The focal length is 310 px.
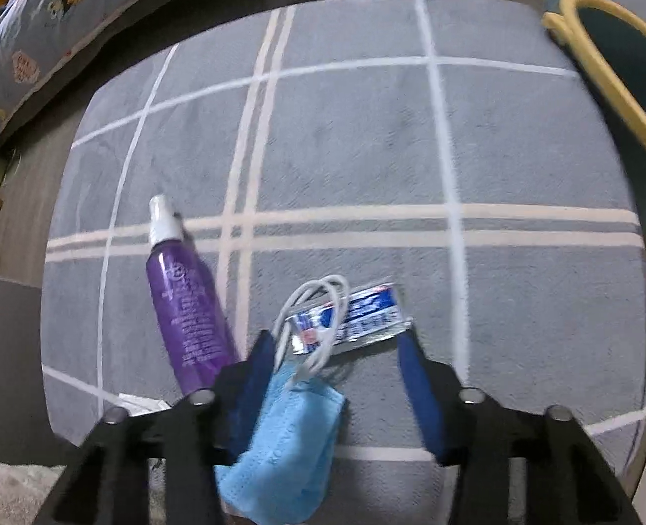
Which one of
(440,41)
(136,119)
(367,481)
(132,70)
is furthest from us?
(132,70)

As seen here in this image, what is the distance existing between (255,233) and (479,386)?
0.15 metres

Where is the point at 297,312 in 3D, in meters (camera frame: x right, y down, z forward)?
(-0.013, 0.025, 0.151)

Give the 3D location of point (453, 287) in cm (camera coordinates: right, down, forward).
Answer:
(6.5, 1.2, 14.3)

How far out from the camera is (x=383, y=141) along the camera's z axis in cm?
16.8

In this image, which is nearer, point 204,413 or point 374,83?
point 204,413

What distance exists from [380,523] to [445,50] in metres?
0.31

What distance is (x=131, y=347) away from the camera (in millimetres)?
178

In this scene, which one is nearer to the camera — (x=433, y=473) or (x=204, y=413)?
(x=204, y=413)

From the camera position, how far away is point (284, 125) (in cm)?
18.6

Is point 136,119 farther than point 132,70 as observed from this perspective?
No

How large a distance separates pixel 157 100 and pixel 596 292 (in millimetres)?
365

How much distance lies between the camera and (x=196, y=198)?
0.622ft

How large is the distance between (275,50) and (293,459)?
0.911 ft

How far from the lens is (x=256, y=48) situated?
0.689 ft

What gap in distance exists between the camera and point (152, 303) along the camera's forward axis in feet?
0.59

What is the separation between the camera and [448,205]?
0.499 feet

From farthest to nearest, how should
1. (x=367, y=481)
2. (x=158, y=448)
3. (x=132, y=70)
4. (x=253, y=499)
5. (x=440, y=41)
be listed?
(x=132, y=70), (x=440, y=41), (x=367, y=481), (x=253, y=499), (x=158, y=448)

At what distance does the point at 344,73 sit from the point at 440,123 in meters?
0.08

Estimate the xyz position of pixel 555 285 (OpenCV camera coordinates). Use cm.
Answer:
(12.3, 1.2, 12.9)

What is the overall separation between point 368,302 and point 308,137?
0.11 m

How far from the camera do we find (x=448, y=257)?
0.15 m

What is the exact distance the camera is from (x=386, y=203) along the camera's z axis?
0.526 ft
